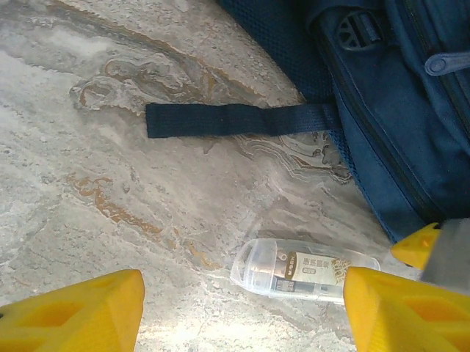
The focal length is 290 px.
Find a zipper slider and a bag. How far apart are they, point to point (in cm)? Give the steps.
Zipper slider: pixel (441, 64), depth ≈ 18.5 cm
Bag: pixel (379, 71), depth ≈ 22.0 cm
Offset across the image ≈ 2.5 cm
Depth offset = 22.0 - 18.5 = 3.5 cm
Distance = √(offset across the image² + depth offset²) = √(2.5² + 3.5²) = 4.3 cm
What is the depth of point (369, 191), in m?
0.26
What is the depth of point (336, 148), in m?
0.27
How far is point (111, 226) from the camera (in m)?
0.20
